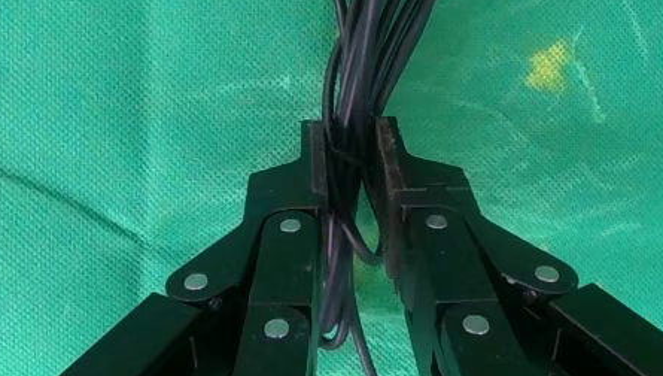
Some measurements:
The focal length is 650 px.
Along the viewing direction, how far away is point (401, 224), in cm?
approximately 12 cm
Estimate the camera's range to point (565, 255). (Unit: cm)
approximately 20 cm
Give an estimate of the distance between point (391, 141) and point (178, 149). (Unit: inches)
approximately 2 in
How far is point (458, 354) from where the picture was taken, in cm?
approximately 9 cm
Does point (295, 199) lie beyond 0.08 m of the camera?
yes
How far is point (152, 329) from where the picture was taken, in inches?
approximately 4 in
